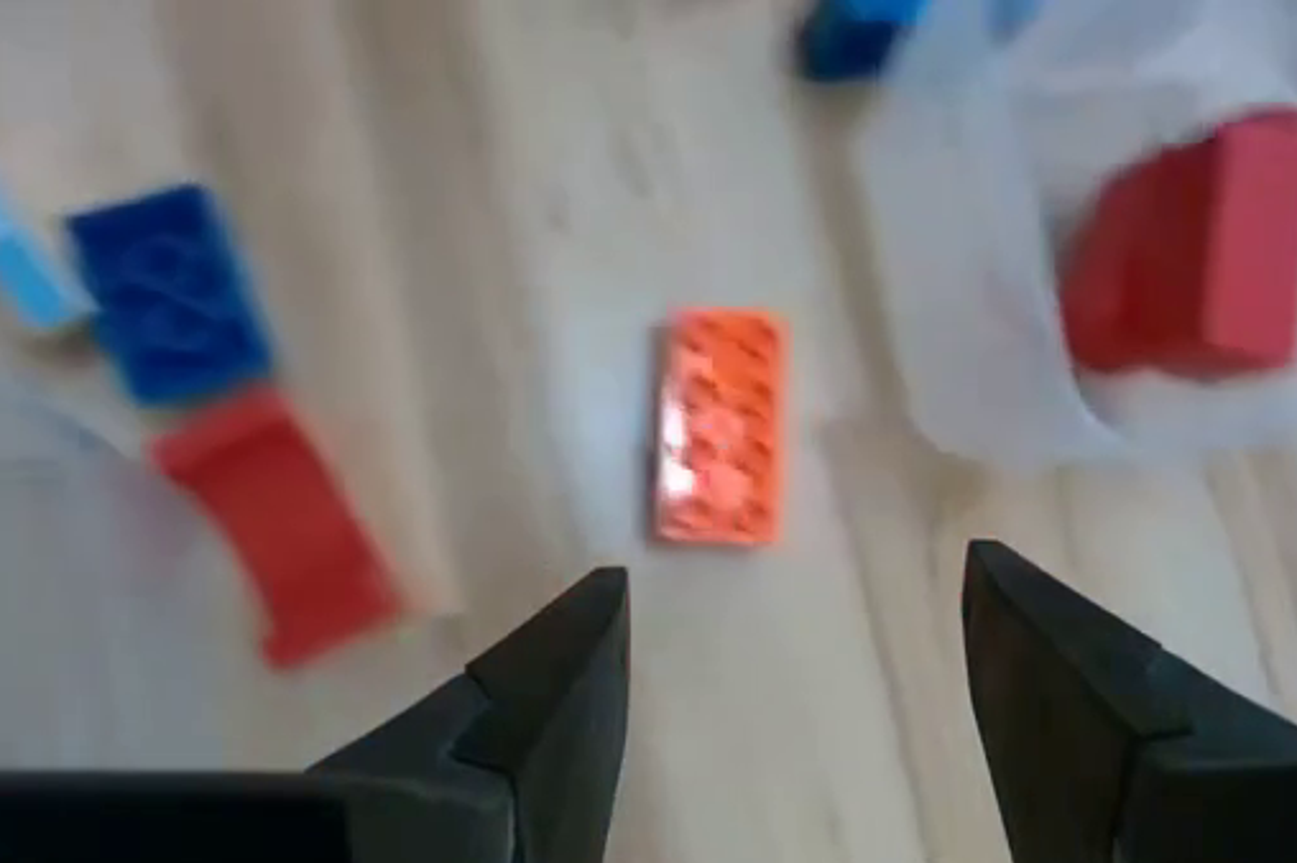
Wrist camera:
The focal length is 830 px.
From the lens, the orange block is about 0.223m away.
For the orange block, the width is 0.036m.
In real life, the orange block is about 0.065m long.
